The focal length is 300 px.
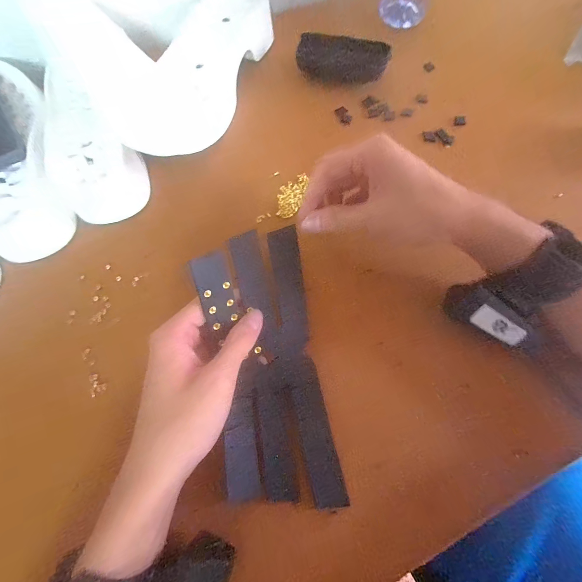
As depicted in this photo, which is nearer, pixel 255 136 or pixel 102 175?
pixel 102 175

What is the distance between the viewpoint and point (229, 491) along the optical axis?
0.715 ft

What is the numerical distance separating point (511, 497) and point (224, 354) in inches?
9.58

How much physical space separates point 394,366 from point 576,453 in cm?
14.9

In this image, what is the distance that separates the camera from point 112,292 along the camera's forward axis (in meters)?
0.277

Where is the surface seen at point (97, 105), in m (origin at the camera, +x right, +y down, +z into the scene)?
(-0.203, -0.195, 0.315)

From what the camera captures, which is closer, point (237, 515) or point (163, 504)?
point (163, 504)

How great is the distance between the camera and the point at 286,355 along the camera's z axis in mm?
240

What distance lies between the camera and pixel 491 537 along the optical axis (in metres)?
0.317

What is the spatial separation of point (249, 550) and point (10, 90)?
509 millimetres

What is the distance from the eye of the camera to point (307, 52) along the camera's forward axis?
1.199 ft

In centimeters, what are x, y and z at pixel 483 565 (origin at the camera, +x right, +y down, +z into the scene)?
(19.9, 28.3, 30.9)

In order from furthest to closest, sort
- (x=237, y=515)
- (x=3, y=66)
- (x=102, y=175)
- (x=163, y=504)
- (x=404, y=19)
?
(x=404, y=19)
(x=3, y=66)
(x=102, y=175)
(x=237, y=515)
(x=163, y=504)

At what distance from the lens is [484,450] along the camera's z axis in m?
0.240

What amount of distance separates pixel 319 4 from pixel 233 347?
493mm

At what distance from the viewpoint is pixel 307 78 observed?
36.9cm

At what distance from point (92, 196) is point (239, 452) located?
10.39 inches

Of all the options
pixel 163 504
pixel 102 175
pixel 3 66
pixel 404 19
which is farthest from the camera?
pixel 404 19

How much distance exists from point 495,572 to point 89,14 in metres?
0.769

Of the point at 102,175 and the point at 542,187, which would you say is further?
the point at 542,187

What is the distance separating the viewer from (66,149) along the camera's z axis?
0.931 feet

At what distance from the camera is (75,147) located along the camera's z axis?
0.938 feet

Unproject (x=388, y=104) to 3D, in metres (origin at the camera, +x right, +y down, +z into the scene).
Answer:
(0.116, -0.221, 0.356)
